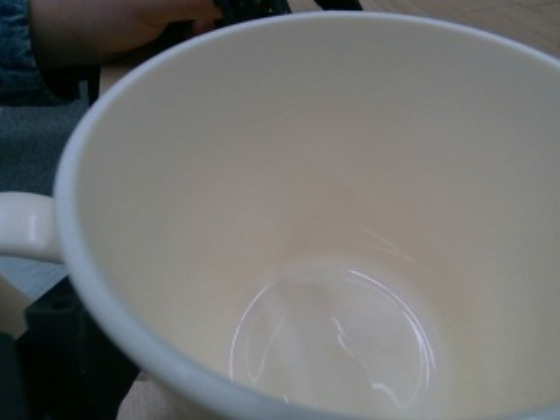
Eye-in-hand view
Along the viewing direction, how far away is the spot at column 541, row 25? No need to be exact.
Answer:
28 cm.
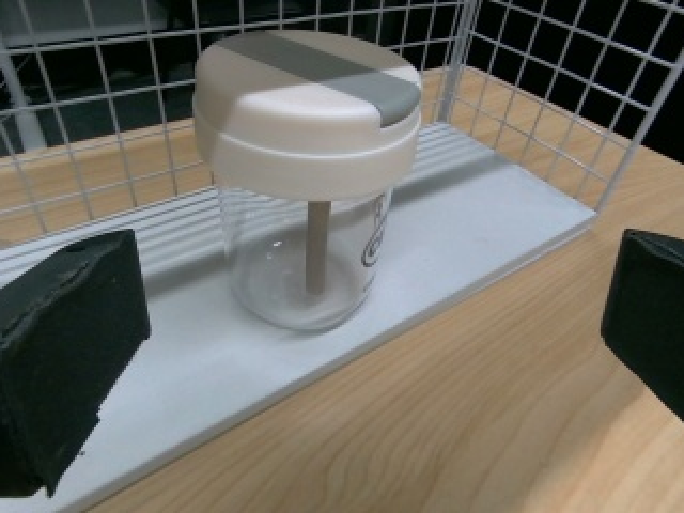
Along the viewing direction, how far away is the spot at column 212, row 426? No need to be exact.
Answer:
19 cm.
